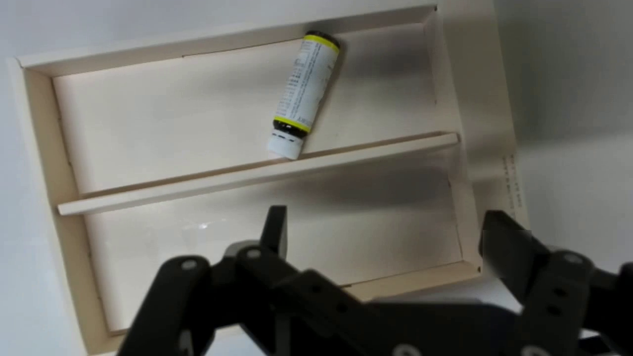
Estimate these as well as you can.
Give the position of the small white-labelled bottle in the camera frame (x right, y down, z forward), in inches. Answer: (-0.3, -2.4, 9.2)
